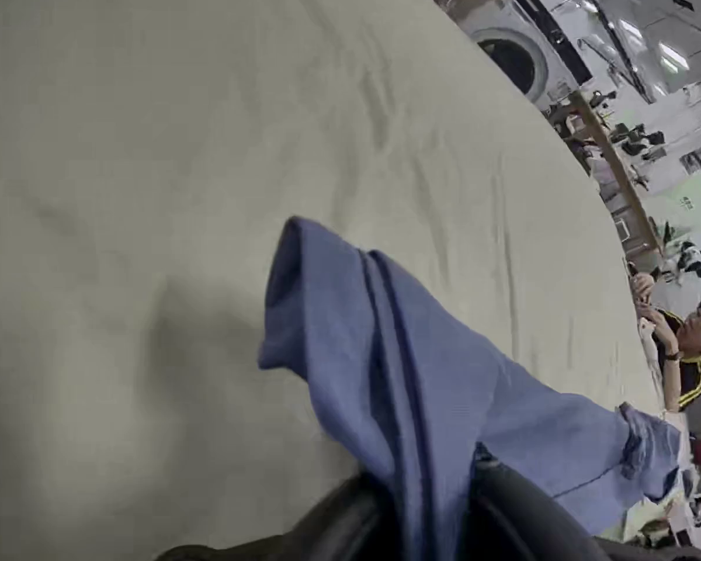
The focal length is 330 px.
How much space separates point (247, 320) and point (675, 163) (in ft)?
25.577

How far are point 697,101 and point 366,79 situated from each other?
743.5cm

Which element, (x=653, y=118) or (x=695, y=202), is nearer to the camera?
(x=695, y=202)

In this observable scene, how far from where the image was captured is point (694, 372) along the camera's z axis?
70.3 cm

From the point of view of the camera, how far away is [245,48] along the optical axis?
0.607ft

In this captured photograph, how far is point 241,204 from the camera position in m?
0.153

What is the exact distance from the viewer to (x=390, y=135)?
25.3 cm

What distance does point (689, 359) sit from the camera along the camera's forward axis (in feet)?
2.376

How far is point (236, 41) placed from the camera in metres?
0.182

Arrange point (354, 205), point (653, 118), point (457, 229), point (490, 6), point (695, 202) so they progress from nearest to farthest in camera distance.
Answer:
point (354, 205), point (457, 229), point (490, 6), point (695, 202), point (653, 118)

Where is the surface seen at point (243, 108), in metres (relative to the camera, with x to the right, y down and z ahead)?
(-0.065, -0.096, 0.171)

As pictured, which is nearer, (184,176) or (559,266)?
(184,176)

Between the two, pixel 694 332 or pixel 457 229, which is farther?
pixel 694 332

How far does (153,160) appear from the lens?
0.429 ft

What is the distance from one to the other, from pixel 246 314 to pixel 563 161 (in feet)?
3.224

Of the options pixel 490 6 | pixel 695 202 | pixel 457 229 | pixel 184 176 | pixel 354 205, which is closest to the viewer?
pixel 184 176

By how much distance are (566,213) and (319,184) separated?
576 mm

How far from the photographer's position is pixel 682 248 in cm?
264.8

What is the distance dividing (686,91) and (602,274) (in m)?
7.219

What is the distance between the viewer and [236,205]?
0.496 feet

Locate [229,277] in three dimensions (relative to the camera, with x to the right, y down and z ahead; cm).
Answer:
(-5.2, -0.2, 14.0)

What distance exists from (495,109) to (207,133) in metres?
0.532

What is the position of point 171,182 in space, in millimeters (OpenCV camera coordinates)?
(-81, -43, 134)
